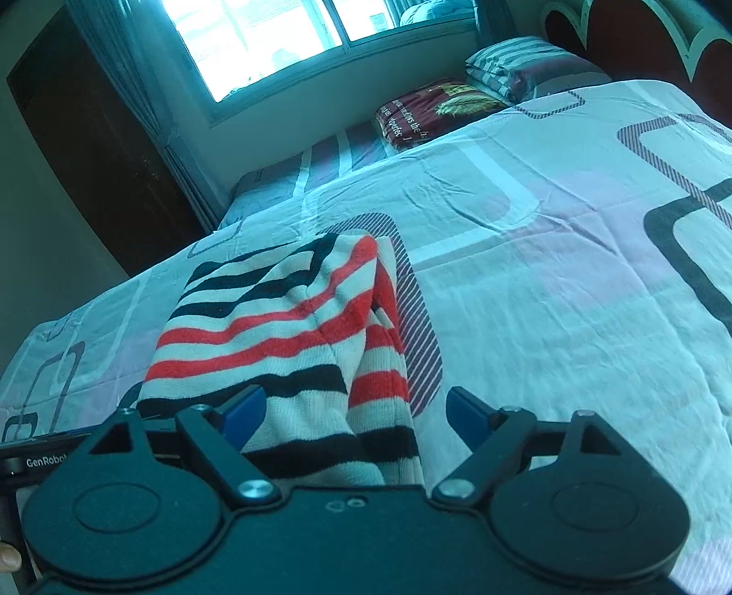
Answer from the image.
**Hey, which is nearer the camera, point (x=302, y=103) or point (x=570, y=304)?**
Point (x=570, y=304).

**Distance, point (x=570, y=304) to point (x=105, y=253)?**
272 cm.

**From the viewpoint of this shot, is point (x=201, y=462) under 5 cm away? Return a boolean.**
False

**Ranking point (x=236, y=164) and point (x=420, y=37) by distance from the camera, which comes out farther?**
Point (x=236, y=164).

